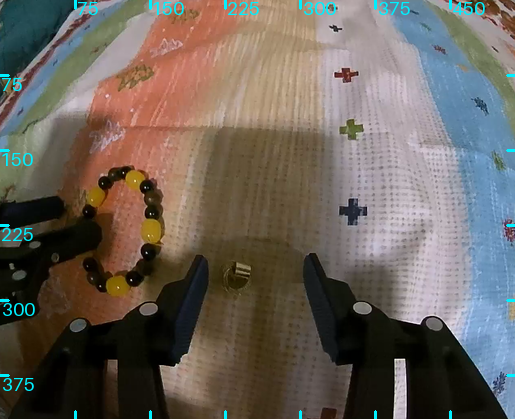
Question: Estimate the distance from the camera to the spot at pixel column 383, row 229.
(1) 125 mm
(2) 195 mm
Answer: (1) 125 mm

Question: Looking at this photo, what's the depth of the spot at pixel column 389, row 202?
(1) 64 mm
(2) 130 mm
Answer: (2) 130 mm

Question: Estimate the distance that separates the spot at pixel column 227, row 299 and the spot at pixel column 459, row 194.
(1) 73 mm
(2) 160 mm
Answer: (2) 160 mm

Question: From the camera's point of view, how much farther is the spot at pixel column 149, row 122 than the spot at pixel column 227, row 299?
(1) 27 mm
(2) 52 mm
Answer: (2) 52 mm

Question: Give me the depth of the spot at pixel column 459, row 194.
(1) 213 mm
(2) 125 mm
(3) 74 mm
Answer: (2) 125 mm

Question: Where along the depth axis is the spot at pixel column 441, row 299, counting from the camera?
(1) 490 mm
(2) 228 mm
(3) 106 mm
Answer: (3) 106 mm

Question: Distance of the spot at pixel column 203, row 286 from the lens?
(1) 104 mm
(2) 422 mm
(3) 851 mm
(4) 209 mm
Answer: (1) 104 mm

